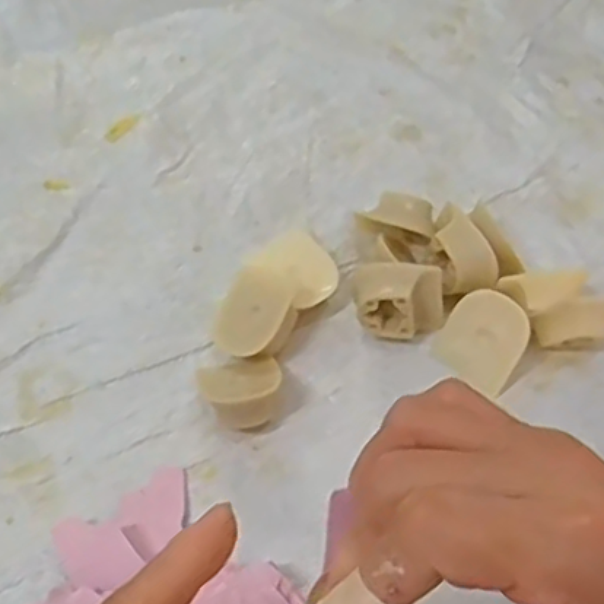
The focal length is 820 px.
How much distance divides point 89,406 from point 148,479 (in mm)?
52

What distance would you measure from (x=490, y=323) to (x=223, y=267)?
149 millimetres

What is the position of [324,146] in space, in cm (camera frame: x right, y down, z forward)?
(1.4, -9.7, 51.6)

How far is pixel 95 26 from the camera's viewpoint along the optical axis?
1.838ft

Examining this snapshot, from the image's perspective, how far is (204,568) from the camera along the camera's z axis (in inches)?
8.69

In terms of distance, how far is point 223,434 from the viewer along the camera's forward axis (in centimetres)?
41.7

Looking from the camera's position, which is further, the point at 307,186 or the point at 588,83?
the point at 588,83

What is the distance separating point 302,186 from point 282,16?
15.3 cm

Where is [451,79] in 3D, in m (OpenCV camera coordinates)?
(0.100, -0.149, 0.557)

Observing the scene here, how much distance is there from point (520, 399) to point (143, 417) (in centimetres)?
19.6

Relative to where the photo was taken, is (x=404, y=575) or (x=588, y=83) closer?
(x=404, y=575)

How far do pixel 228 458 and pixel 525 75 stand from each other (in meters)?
0.329

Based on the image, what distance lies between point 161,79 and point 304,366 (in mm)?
229

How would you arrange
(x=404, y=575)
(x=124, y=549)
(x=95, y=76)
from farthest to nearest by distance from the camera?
(x=95, y=76) > (x=124, y=549) > (x=404, y=575)

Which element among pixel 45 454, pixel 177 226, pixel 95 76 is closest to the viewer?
pixel 45 454

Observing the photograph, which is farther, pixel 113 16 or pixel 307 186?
pixel 113 16

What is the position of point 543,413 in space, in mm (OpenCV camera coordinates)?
(125, 58, 426)

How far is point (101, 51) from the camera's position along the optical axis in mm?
552

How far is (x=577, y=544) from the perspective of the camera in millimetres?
190

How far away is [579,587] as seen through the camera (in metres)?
0.190

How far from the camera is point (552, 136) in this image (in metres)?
0.527

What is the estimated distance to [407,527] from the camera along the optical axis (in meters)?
0.199

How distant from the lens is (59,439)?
16.16 inches
